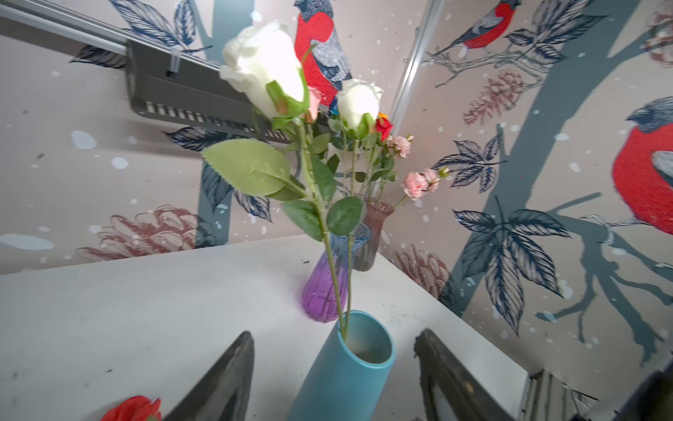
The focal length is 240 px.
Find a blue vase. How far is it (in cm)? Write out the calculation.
Pixel: (342, 388)
Opposite edges: (314, 361), (381, 392)
Apparent size = sqrt((381 - 314)^2 + (392 - 361)^2) = 74 px
Actual size ≈ 7.9 cm
Distance from the camera = focal length * actual size / apparent size = 240 * 7.9 / 74 = 25.6 cm
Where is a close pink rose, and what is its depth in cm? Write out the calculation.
Pixel: (414, 186)
Opposite edges: (408, 195), (422, 175)
Apparent size = sqrt((422 - 408)^2 + (195 - 175)^2) = 24 px
Actual size ≈ 6.8 cm
Distance from the camera = focal length * actual size / apparent size = 240 * 6.8 / 24 = 68.0 cm
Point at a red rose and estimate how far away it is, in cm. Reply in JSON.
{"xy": [134, 407], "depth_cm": 29.9}
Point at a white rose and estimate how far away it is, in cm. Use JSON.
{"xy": [260, 59], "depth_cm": 14.8}
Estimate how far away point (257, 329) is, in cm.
48.1
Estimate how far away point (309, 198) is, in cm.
18.8
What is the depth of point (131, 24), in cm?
41.7
